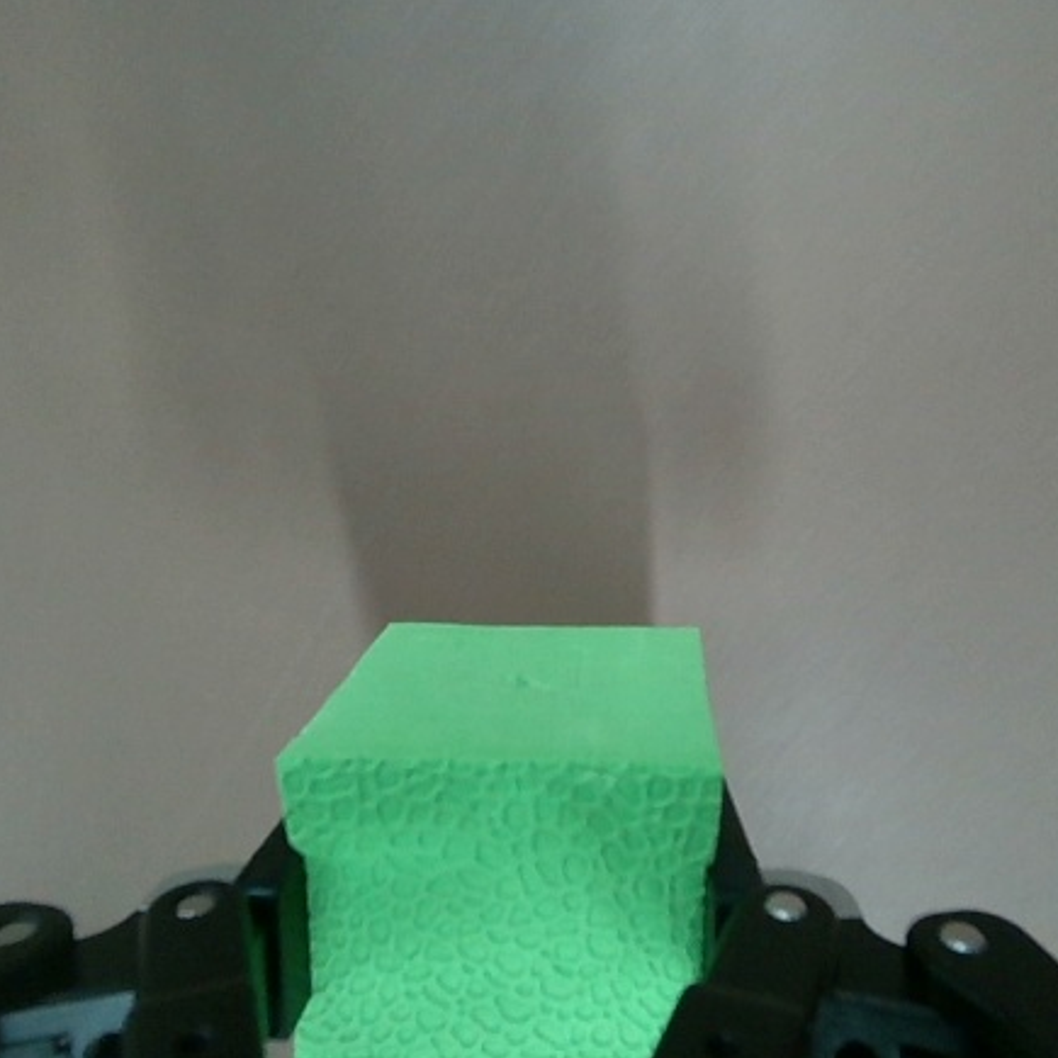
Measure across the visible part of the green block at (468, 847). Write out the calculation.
Actual size ~ 5.7 cm
Endpoints: (297, 847), (713, 847)
Size in the image = 713 - 297 = 416 px
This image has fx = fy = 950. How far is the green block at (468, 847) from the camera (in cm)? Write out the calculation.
Depth = focal length * actual size / size in the image = 950 * 5.7 / 416 = 13.0 cm
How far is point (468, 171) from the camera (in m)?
0.21
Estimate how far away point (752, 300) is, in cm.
21.3
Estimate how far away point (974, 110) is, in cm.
20.5
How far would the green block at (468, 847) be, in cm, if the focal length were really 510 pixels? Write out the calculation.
Depth = focal length * actual size / size in the image = 510 * 5.7 / 416 = 7.0 cm
